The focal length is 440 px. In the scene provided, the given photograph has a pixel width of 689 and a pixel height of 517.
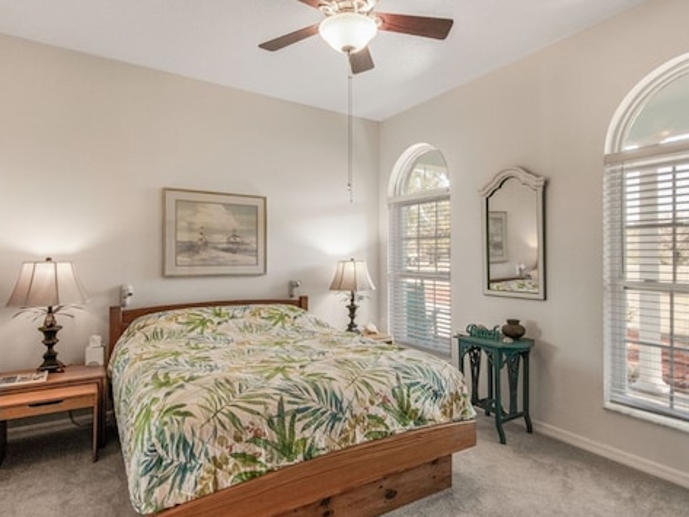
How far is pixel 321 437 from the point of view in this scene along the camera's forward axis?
203 centimetres

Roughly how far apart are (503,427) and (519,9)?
290 centimetres

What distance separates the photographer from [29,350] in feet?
10.7

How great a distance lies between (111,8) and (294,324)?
8.35ft

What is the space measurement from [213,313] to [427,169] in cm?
254

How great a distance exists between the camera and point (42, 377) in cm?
290

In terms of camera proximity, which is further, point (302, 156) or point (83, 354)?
point (302, 156)

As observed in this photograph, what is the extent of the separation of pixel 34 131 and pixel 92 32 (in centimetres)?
85

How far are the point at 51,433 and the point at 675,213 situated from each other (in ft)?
14.8

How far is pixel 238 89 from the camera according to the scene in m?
4.09

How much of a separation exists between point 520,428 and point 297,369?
202cm

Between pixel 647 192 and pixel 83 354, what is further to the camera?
pixel 83 354

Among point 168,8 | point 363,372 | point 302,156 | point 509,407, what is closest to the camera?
point 363,372

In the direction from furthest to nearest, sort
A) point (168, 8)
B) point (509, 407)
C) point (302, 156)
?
point (302, 156)
point (509, 407)
point (168, 8)

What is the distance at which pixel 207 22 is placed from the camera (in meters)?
2.91

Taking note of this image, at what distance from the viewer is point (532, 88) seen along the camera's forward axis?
3.27 m

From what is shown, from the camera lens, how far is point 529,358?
3.30 metres

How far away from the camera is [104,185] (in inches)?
139

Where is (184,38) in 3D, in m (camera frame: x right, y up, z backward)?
(-1.14, 1.58, -3.15)

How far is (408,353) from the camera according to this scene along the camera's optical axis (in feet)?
8.95

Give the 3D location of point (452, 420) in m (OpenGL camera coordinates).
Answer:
(0.61, -0.91, -2.45)

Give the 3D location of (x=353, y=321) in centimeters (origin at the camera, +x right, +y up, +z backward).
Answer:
(10, -63, -443)

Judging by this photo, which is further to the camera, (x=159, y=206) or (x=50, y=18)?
(x=159, y=206)
